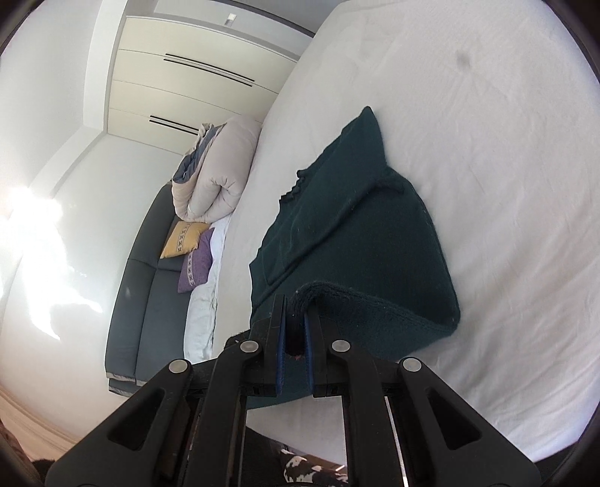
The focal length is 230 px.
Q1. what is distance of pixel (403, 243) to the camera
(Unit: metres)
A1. 0.28 m.

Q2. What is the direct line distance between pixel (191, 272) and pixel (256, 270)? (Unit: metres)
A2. 1.26 m.

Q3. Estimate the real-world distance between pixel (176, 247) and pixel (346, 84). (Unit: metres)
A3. 1.96 m.

